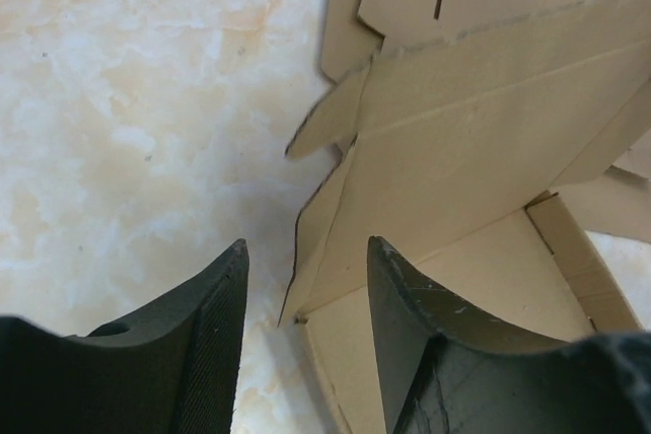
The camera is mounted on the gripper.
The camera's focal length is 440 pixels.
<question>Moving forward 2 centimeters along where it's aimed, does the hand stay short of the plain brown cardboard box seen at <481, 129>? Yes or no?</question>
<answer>Yes.</answer>
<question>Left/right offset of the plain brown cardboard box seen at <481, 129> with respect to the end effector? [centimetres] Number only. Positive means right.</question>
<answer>6.6</answer>
